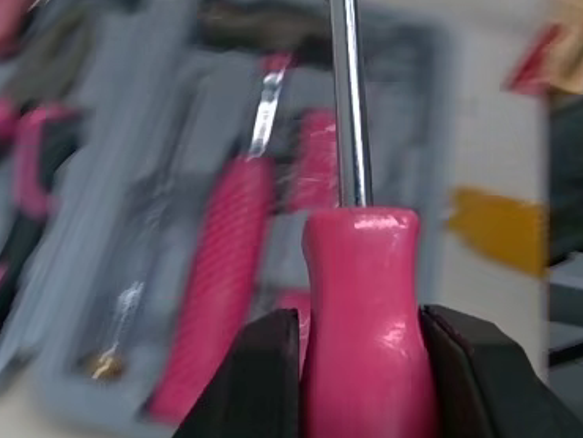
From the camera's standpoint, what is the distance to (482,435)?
6.4 centimetres

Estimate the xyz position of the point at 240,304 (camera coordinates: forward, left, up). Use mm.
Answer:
(199, 16, -28)

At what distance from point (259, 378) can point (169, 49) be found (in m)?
0.209

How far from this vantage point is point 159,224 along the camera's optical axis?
0.714 feet

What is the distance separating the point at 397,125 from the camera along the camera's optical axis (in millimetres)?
249

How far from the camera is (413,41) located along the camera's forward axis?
0.275 meters

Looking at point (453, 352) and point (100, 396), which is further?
point (100, 396)

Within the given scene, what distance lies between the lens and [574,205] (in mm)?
381

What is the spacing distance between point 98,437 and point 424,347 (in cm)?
13.2

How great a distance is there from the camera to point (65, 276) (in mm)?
197

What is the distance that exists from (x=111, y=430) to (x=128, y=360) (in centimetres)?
2.4

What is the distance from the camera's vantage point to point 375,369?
81mm

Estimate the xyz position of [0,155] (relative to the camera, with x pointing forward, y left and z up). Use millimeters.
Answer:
(225, 104, 23)

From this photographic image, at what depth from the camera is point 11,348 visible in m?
0.184

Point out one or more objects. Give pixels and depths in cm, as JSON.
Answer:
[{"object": "screwdriver", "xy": [364, 413], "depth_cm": 7.7}]

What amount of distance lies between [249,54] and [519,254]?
0.134m

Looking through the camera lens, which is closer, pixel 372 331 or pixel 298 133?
pixel 372 331

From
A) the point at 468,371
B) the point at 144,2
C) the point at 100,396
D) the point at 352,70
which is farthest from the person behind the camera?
the point at 144,2
